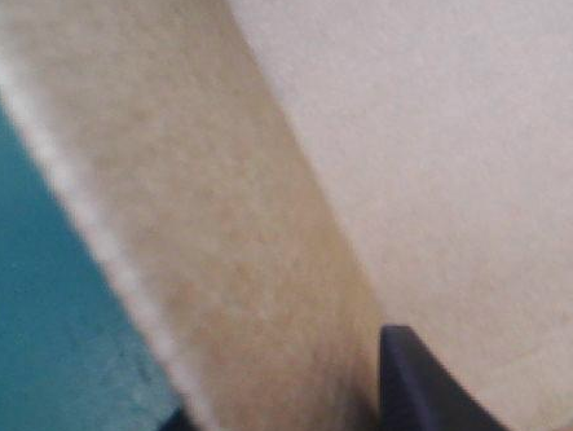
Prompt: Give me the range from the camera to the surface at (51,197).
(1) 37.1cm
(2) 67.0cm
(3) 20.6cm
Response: 3

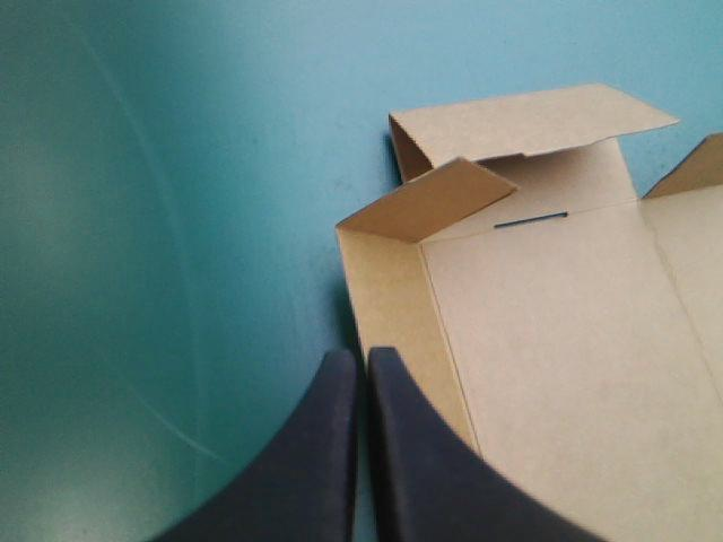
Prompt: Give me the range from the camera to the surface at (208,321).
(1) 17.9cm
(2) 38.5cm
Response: 2

